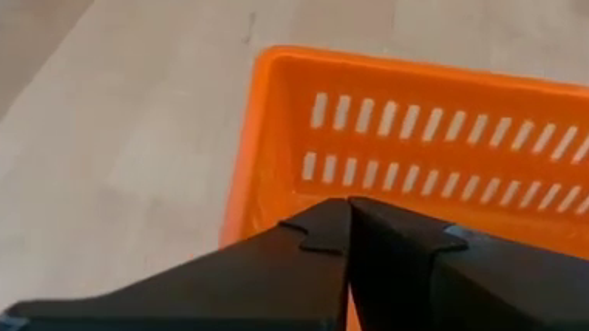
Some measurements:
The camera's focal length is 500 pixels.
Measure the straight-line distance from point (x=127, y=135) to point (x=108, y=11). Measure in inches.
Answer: 2.8 in
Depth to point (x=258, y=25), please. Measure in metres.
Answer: 0.227 m
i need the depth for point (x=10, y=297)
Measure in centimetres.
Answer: 14.5 cm
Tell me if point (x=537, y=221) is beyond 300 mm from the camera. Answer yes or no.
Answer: no
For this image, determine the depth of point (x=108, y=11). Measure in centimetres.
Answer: 22.0 cm
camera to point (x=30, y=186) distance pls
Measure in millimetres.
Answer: 166 mm
